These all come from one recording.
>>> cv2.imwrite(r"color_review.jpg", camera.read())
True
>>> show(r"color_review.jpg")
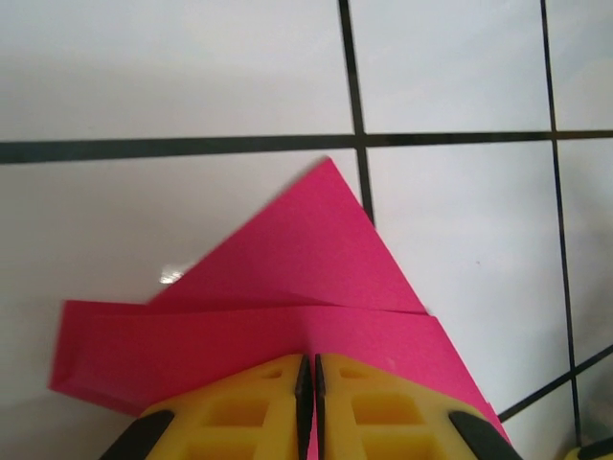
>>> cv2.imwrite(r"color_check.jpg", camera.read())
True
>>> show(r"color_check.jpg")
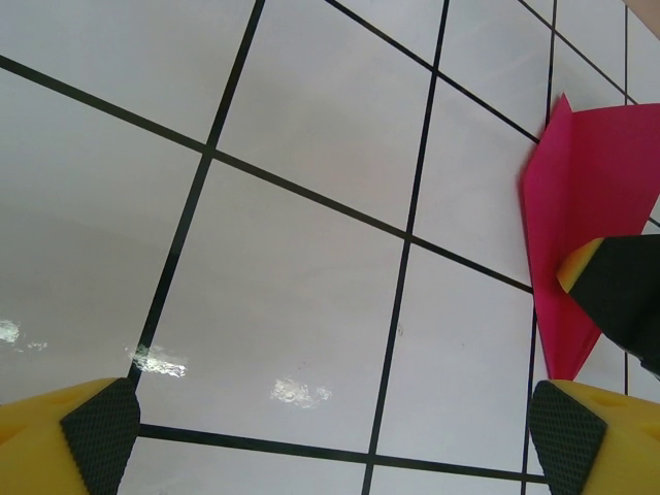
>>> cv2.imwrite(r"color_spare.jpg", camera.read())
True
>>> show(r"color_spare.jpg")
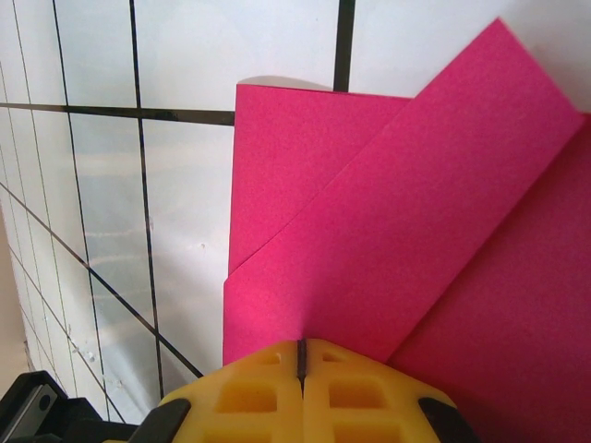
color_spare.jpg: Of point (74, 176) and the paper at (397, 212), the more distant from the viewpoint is point (74, 176).
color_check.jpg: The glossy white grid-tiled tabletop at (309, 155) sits 0.178 m from the camera.
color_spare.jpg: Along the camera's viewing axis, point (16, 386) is 0.150 m out.
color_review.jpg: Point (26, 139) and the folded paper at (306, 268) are 0.063 m apart.
